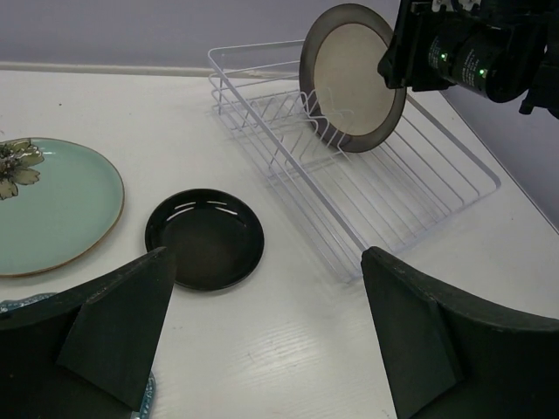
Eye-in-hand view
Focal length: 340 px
farther target (point (507, 120), the rack at pixel (410, 183)) ... point (507, 120)
point (200, 266) / the rack at pixel (410, 183) distance ... 42.0 cm
nearer of point (200, 266) and point (376, 237) ... point (200, 266)
depth of point (268, 224) ... 49.3 cm
point (444, 115) depth (from camera) ... 81.3 cm
viewer distance to point (365, 278) ... 14.5 cm
sensor-to-point (74, 26) distance ... 53.6 cm
distance from point (376, 237) to point (365, 278) ... 40.7 cm
